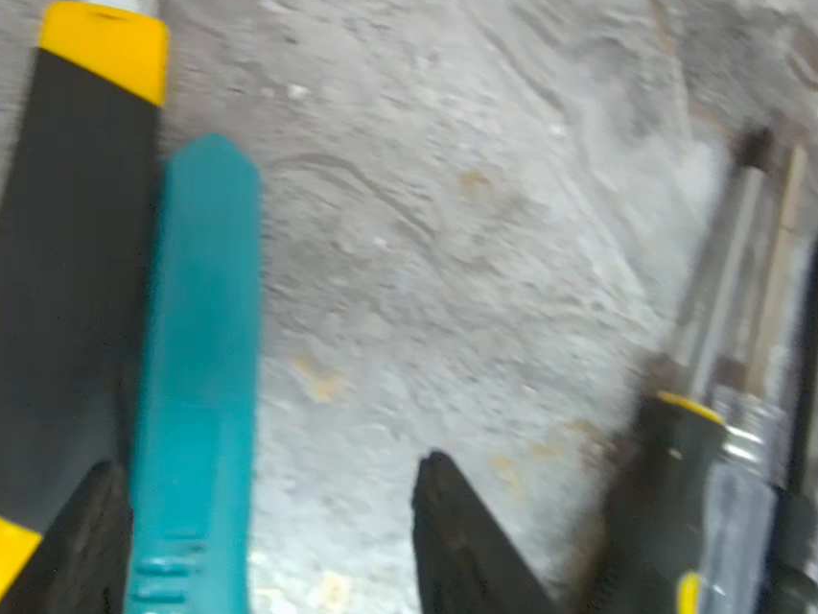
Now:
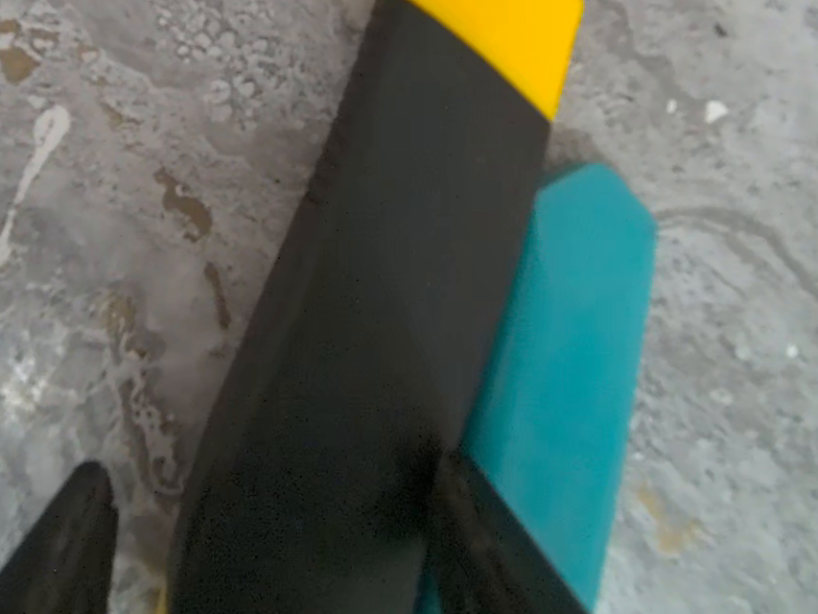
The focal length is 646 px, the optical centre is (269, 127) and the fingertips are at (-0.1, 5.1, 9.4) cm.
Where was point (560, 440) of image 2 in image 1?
[208, 319]
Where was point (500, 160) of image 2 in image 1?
[126, 134]
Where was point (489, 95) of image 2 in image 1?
[113, 95]
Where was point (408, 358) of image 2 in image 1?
[77, 268]
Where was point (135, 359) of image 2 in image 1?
out of view
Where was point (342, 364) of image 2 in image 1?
[33, 278]
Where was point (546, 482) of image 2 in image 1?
[201, 350]
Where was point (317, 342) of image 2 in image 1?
[14, 266]
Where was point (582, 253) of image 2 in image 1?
[203, 190]
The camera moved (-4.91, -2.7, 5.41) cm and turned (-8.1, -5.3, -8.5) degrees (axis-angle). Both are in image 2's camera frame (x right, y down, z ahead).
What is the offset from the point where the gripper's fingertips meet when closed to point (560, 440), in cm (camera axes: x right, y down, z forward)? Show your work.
Match in image 1: (208, 319)
Lens distortion: small
With the camera's turn undone = (208, 319) rotated by (8.1, 5.3, 8.5) degrees = (249, 216)
Shift in x = 249 - 560 = -311 px
Pixels from centre = 249 - 269 = -20 px
Depth = (focal length * move right - pixels from centre * move ahead) / shift = (646 * (-4.91) - (-20) * 5.41) / (-311) = (-3171.86 - (-108.2)) / (-311) = -3063.66 / (-311) = 9.9 cm
Right of the camera ~ 4.5 cm
Down from the camera ~ 4.5 cm
From the fingertips = (right, down, depth) - fingertips = (4.5, 4.5, 9.9) - (-0.1, 5.1, 9.4) = (4.6, -0.6, 0.5) cm
Would closing now pinch that exact spot? maybe
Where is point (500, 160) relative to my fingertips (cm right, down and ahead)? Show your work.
Match in image 1: (126, 134)
Lens distortion: small
With the camera's turn undone = (126, 134) rotated by (8.1, 5.3, 8.5) degrees = (194, 26)
Shift in x = 194 - 500 = -306 px
Pixels from centre = 194 - 269 = -75 px
Depth = (focal length * move right - pixels from centre * move ahead) / shift = (646 * (-4.91) - (-75) * 5.41) / (-306) = (-3171.86 - (-405.75)) / (-306) = -2766.11 / (-306) = 9.0 cm
Right of the camera = (x - centre x) * depth / focal length = (500 - 269) * 9.0 / 646 = 3.2 cm
Down from the camera = (y - centre y) * depth / focal length = (160 - 127) * 9.0 / 646 = 0.5 cm
From the fingertips = (right, down, depth) - fingertips = (3.2, 0.5, 9.0) - (-0.1, 5.1, 9.4) = (3.3, -4.6, -0.4) cm
Would closing now pinch that exact spot? no
